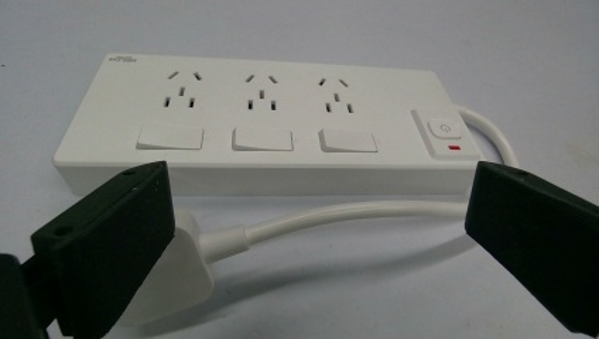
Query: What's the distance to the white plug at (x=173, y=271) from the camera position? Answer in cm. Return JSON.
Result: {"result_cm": 10.9}
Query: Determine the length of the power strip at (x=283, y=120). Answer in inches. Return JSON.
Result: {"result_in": 9.8}
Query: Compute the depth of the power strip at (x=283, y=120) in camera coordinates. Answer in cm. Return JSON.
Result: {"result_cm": 16.6}
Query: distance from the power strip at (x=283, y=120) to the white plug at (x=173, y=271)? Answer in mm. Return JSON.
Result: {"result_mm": 92}
